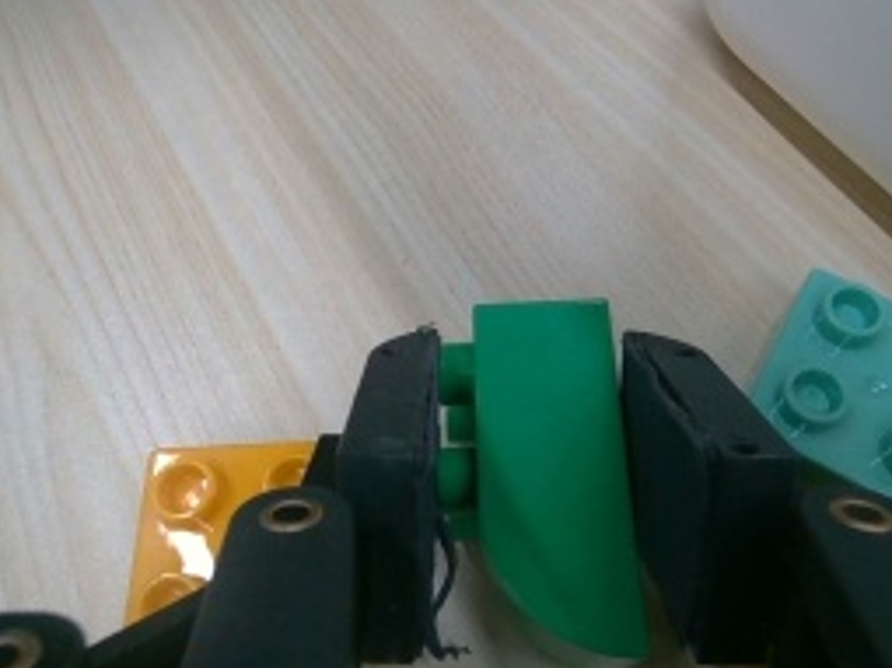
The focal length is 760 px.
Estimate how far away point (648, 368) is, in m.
0.092
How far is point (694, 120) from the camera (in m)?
0.161
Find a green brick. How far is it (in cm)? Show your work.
Location: (543, 480)
Endpoints: (531, 303), (572, 650)
Apparent span = sqrt((572 - 531)^2 + (650 - 303)^2) = 349 px
True span: about 4.6 cm
Depth = focal length * true span / apparent span = 760 * 4.6 / 349 = 10.0 cm
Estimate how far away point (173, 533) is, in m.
0.107
